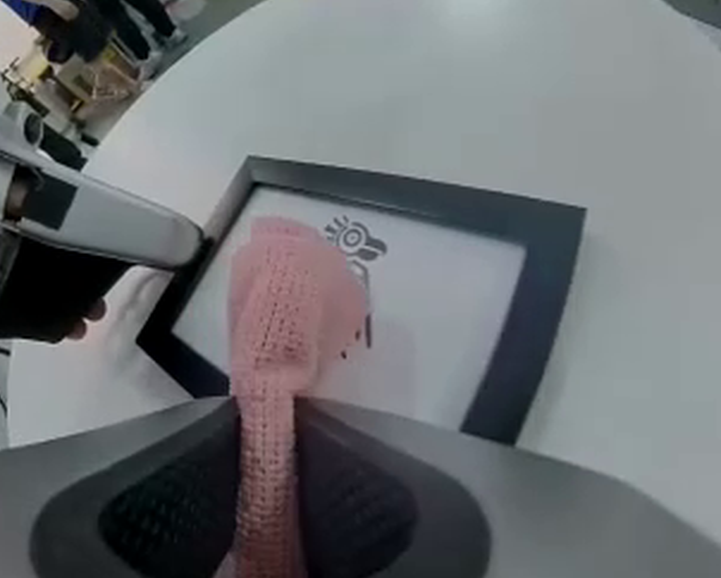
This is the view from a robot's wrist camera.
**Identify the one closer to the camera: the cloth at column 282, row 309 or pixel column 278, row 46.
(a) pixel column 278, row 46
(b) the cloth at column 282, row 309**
b

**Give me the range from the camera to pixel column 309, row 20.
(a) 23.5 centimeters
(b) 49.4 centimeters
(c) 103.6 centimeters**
a

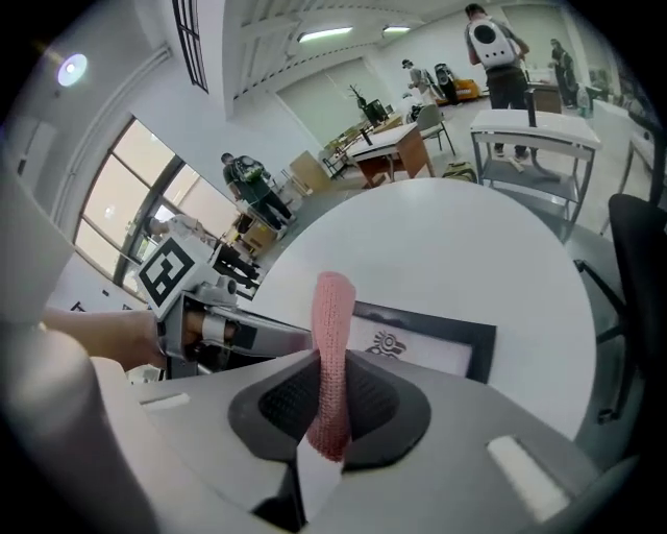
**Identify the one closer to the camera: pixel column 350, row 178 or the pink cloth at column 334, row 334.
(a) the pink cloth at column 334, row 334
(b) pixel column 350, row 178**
a

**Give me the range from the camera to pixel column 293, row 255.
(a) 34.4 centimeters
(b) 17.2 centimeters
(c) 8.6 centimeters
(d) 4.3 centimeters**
a

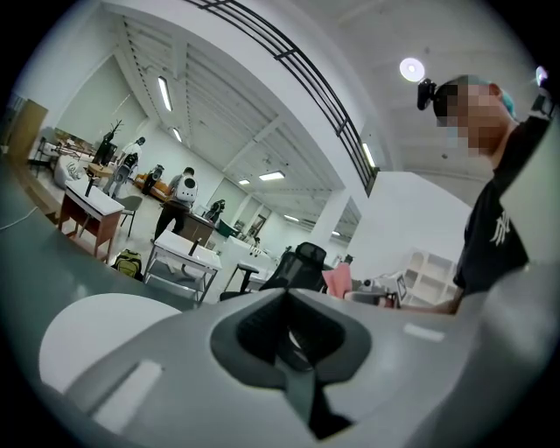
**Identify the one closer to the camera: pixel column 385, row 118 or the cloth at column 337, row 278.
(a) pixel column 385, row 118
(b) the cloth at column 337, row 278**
b

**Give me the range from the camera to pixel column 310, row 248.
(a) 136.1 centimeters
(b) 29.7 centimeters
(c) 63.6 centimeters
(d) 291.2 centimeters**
a

